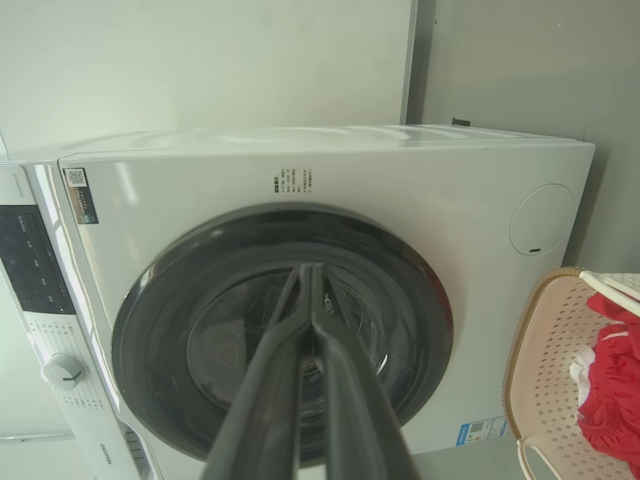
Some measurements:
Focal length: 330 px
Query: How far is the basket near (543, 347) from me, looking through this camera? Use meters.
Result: The camera is 0.45 m from the basket near (543, 347).
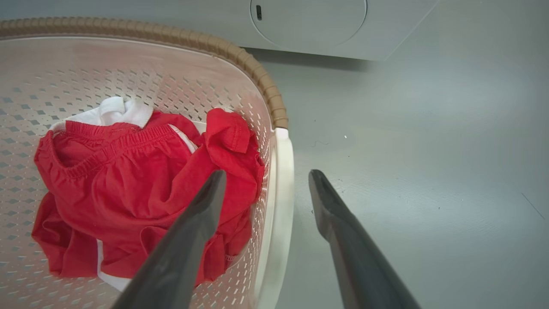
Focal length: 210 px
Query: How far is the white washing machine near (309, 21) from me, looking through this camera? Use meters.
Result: The camera is 0.22 m from the white washing machine near (309, 21).
